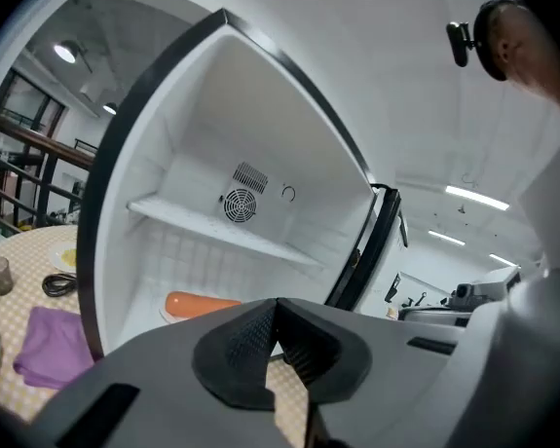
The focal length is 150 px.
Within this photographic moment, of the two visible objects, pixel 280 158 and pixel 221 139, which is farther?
pixel 280 158

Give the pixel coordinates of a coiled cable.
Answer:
(58, 284)

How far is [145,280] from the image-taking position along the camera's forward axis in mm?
233

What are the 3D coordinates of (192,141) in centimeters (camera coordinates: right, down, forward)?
(-16.2, -15.4, 23.0)

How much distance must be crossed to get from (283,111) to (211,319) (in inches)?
8.68

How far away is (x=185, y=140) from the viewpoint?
0.22 meters

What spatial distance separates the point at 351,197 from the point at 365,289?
201mm

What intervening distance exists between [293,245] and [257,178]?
198 mm

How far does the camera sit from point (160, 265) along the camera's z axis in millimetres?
256

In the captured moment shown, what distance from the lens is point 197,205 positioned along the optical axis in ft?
0.90

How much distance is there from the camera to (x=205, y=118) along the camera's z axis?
21.1 centimetres

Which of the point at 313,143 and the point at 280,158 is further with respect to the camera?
the point at 280,158

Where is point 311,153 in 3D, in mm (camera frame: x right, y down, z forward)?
(54, -123, 240)

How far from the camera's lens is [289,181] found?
0.38 m

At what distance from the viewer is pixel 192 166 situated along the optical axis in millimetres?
246

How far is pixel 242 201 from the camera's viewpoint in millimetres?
329

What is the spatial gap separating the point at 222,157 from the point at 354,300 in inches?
15.55
